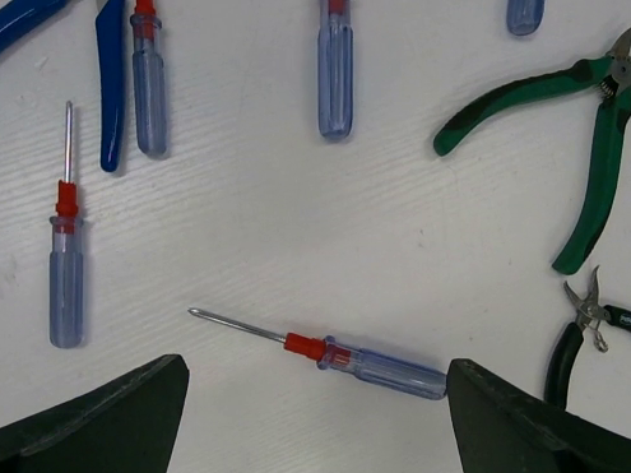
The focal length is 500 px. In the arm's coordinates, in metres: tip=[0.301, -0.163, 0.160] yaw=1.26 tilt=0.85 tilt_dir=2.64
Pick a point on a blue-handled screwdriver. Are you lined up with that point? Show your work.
Blue-handled screwdriver: at (379, 369)
Where the gripper would land, going straight down: (274, 327)
Gap right in the image ≈ 0.059 m
Gap up in the image ≈ -0.024 m
Image right, in the arm's axes = (cos(yaw), sin(yaw)) = (cos(1.26), sin(1.26)) = (0.306, 0.952)
Image up, in the arm's axes = (-sin(yaw), cos(yaw)) = (-0.952, 0.306)
Move = gap right × image right + gap up × image up = 0.059 × (0.306, 0.952) + (-0.024) × (-0.952, 0.306) = (0.041, 0.049) m
New position = tip + move = (0.301, -0.163) + (0.041, 0.049) = (0.342, -0.114) m
Distance to move = √(0.041² + 0.049²) = 0.064 m
Lined up (within 0.02 m)? 0.064 ≥ 0.02, so no
